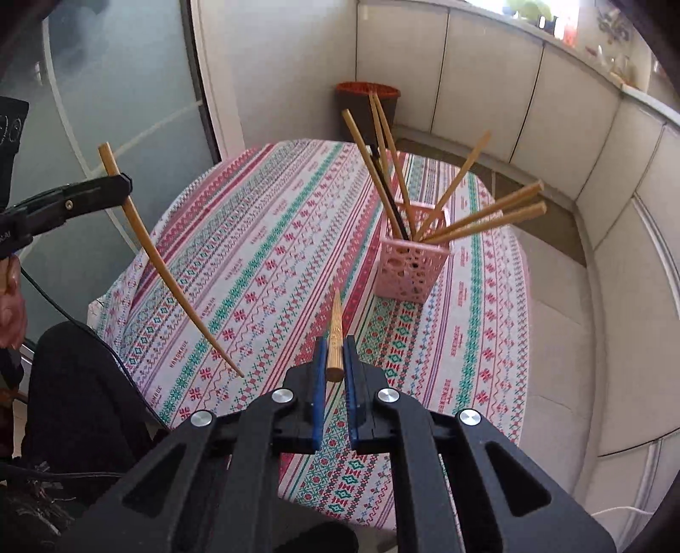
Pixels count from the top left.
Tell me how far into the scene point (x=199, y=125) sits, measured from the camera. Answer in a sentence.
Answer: The depth is 0.391 metres.
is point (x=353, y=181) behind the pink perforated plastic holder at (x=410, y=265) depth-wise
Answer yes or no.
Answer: Yes.
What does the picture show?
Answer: A gripper holds a wooden stick over a table with a patterned cloth, where a pink perforated holder contains more sticks, while another gripper at the left holds a long stick.
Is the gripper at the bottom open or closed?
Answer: Closed on a wooden stick
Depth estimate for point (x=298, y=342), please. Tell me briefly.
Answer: Around 0.294 metres.
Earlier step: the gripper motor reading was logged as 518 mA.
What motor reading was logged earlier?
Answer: 518 mA
